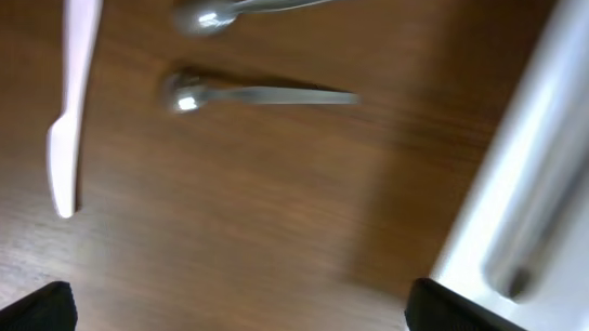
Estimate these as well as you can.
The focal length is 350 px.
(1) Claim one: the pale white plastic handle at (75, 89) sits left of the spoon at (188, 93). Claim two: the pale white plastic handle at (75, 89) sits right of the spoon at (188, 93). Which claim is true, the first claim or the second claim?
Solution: the first claim
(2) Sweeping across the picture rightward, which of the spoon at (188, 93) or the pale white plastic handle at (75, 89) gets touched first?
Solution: the pale white plastic handle
